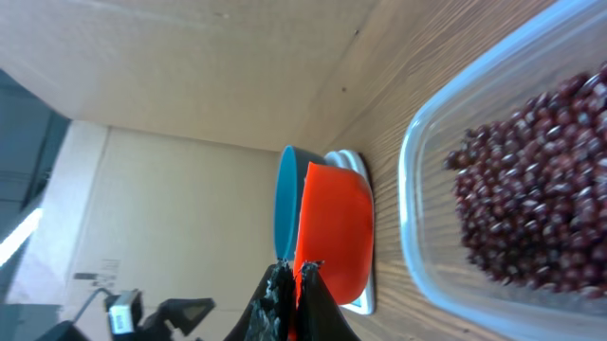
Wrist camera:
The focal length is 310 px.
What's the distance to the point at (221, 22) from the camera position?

21.0 inches.

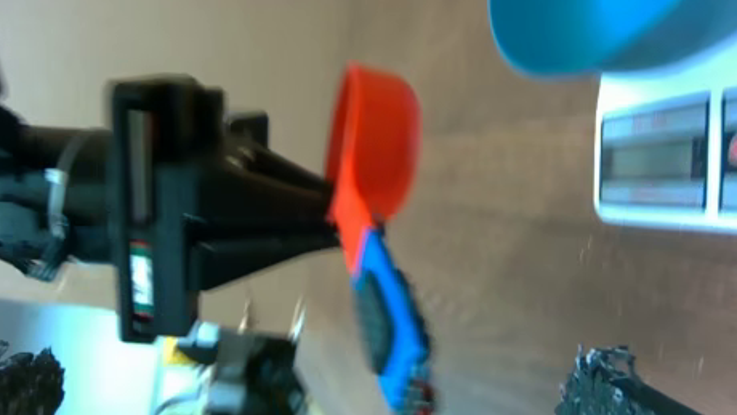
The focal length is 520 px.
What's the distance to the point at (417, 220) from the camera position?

23.3 inches.

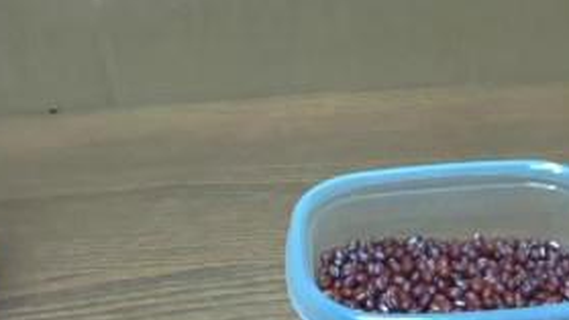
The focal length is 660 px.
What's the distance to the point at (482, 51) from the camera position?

23.9 inches.

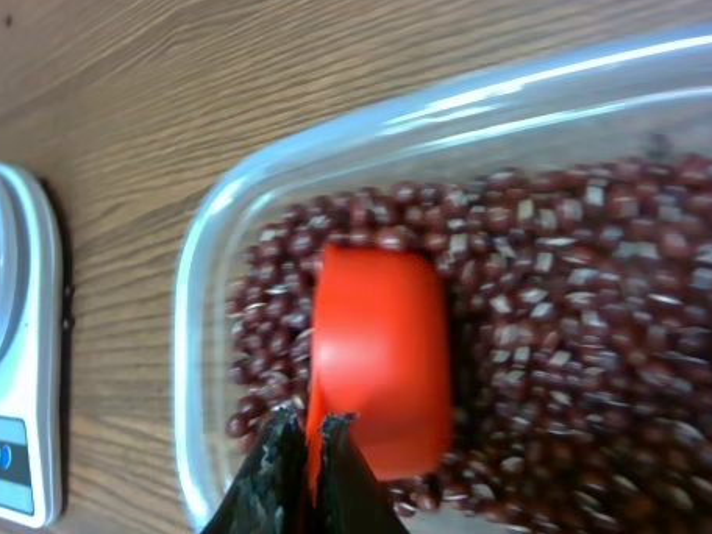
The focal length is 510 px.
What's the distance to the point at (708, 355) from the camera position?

4.5 inches.

